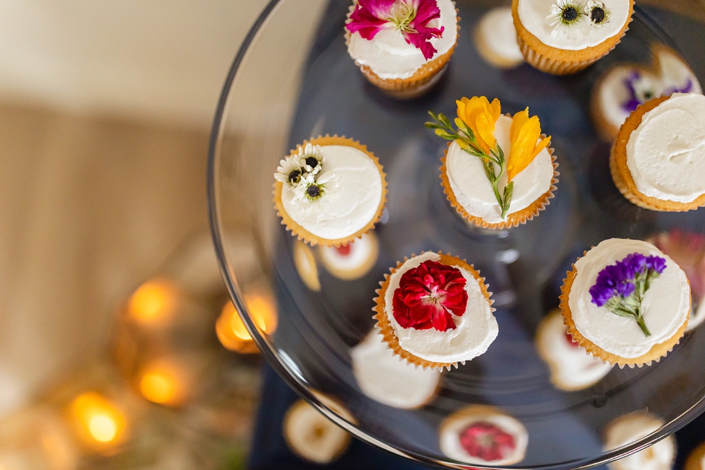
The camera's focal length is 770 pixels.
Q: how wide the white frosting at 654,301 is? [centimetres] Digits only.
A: 6.3
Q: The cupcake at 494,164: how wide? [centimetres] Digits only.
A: 6.4
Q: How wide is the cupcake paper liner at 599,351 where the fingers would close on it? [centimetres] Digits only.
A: 6.1
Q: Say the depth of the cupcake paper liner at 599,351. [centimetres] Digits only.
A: 41.5
